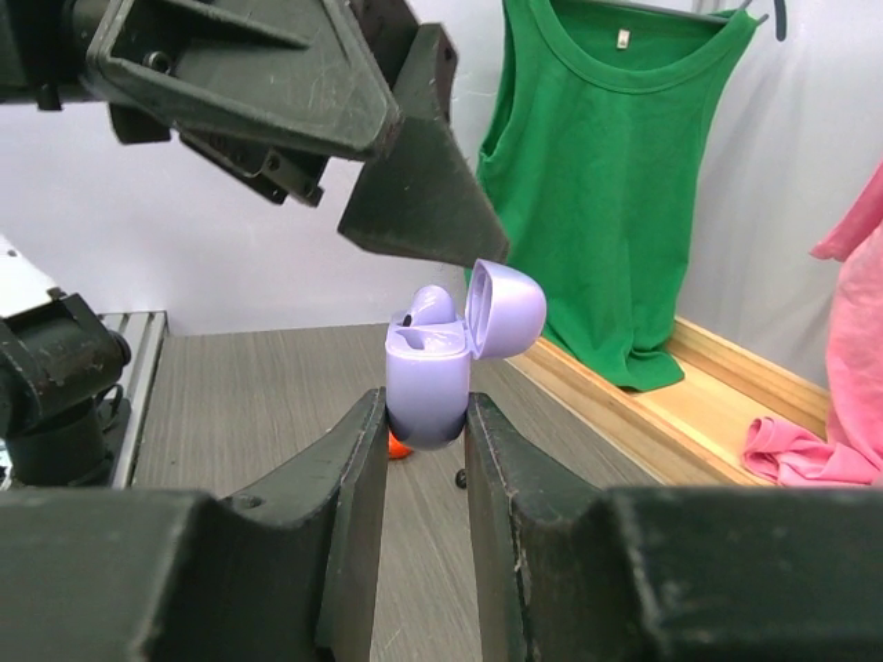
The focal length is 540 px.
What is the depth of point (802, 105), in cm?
62.4
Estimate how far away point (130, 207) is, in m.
0.646
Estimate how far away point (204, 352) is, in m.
0.634
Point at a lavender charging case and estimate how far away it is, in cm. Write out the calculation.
Location: (433, 345)
Edge pixels: (389, 421), (512, 269)
Size in pixels = √((512 − 389)² + (421 − 269)²) = 196 px
Actual size ≈ 4.7 cm
Depth = focal length × actual size ÷ size in pixels = 540 × 4.7 ÷ 196 = 12.9 cm
